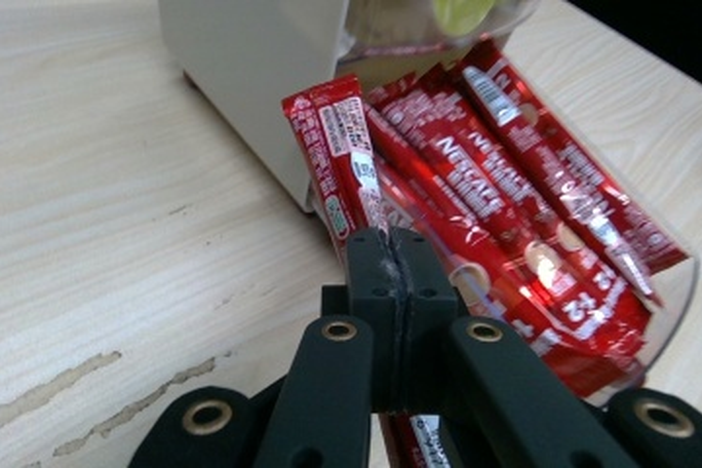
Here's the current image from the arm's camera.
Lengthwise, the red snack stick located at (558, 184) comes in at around 14.3 cm.
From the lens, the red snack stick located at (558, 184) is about 19.6 cm away.
